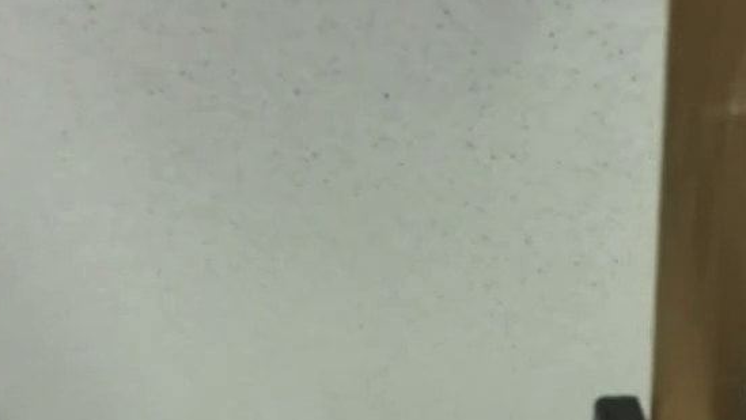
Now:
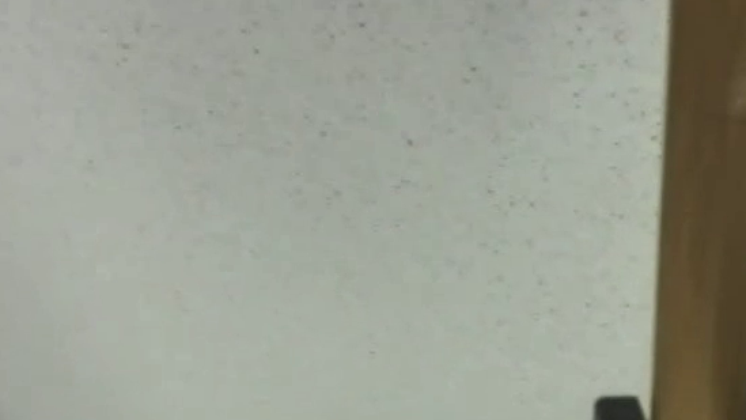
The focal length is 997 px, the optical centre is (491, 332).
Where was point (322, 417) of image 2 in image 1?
[315, 399]
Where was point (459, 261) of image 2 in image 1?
[444, 224]
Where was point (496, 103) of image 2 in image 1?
[473, 50]
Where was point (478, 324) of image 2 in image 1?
[467, 290]
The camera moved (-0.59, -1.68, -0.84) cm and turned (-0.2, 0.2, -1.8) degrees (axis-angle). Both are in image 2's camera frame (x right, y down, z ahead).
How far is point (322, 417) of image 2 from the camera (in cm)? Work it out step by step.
In image 1: (315, 399)
Lens distortion: small
Without the rotation = (315, 399) rotated by (0.2, -0.2, 1.8) degrees = (309, 390)
Shift in y = 390 - 417 = -27 px
Pixels from centre = 390 - 332 = 58 px
Depth = (focal length * move down - pixels from centre * move ahead) / shift = (997 * (-1.68) - 58 * (-0.84)) / (-27) = (-1674.96 - (-48.72)) / (-27) = -1626.24 / (-27) = 60.2 cm
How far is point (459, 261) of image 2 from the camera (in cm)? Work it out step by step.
In image 1: (444, 224)
Lens distortion: small
Without the rotation = (444, 224) rotated by (0.2, -0.2, 1.8) degrees = (444, 219)
Shift in y = 219 - 261 = -42 px
Pixels from centre = 219 - 332 = -113 px
Depth = (focal length * move down - pixels from centre * move ahead) / shift = (997 * (-1.68) - (-113) * (-0.84)) / (-42) = (-1674.96 - 94.92) / (-42) = -1769.88 / (-42) = 42.1 cm
